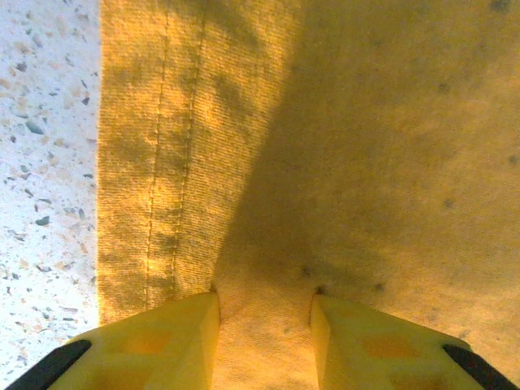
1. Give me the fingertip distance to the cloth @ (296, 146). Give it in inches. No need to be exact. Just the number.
2
